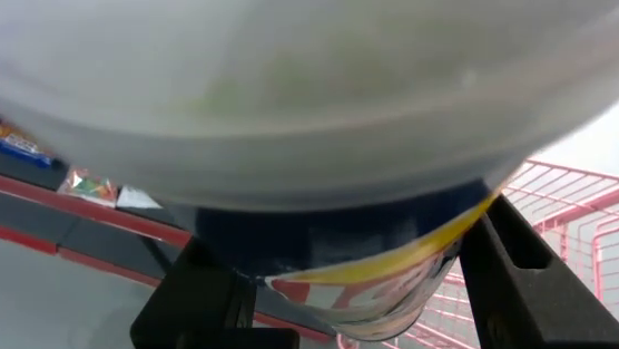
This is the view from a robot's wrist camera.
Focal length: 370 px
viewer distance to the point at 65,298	116.6 cm.
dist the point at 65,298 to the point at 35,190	55.2 cm.
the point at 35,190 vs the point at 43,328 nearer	The point at 35,190.
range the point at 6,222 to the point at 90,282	31.2 cm.
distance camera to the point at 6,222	116.0 cm.
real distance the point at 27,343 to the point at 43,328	5.4 cm.
